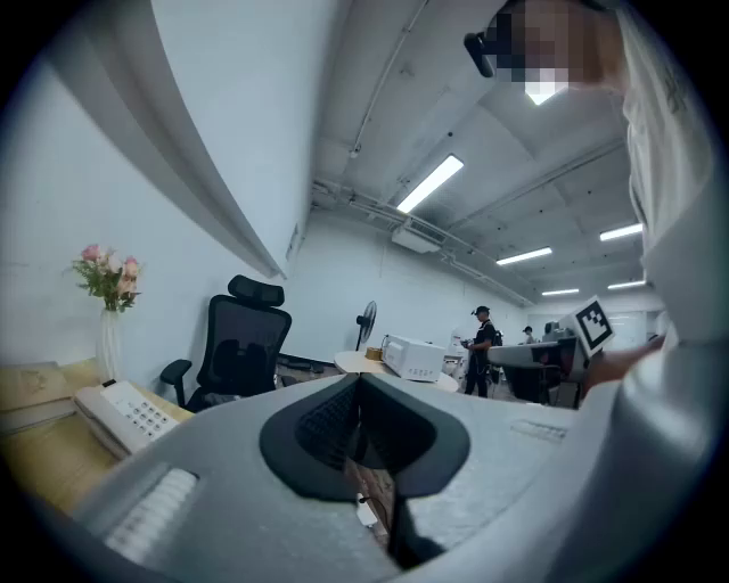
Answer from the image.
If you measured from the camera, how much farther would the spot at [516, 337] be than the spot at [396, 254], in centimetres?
111 cm.
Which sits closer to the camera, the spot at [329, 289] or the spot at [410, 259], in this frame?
The spot at [329, 289].
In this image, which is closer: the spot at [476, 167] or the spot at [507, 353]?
The spot at [507, 353].
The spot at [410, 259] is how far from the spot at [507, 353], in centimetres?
380 cm.
